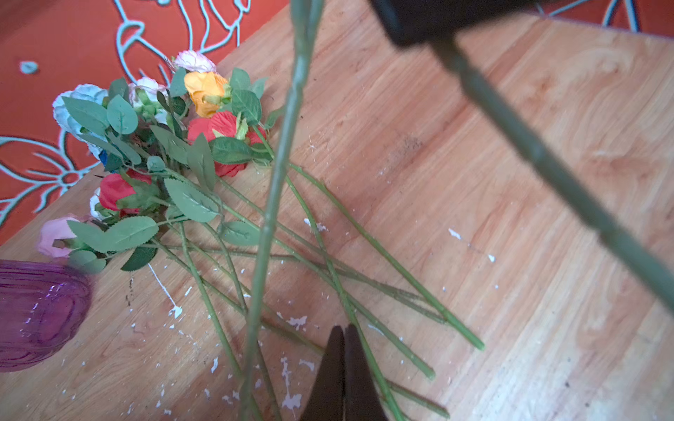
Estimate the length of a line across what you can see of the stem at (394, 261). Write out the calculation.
Actual size ~ 24.1 cm
Edges: (298, 166), (483, 349)
Apparent size = sqrt((483 - 298)**2 + (349 - 166)**2) = 260 px
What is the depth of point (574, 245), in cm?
18.8
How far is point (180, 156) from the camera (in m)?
0.281
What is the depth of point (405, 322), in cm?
19.7
